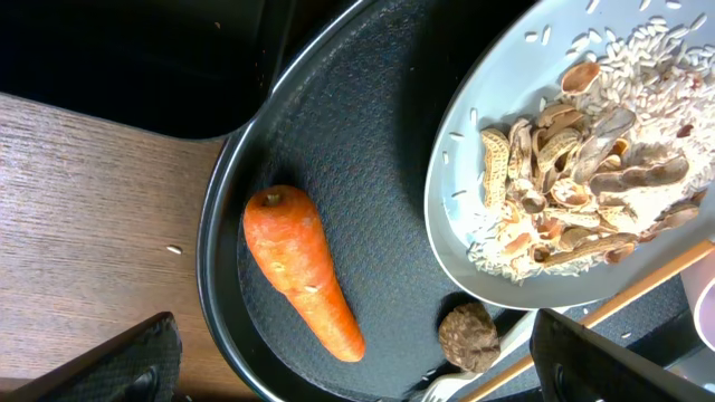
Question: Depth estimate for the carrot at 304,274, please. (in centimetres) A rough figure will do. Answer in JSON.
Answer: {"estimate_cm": 16}

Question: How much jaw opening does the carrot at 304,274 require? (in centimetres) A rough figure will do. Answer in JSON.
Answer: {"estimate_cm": 3}

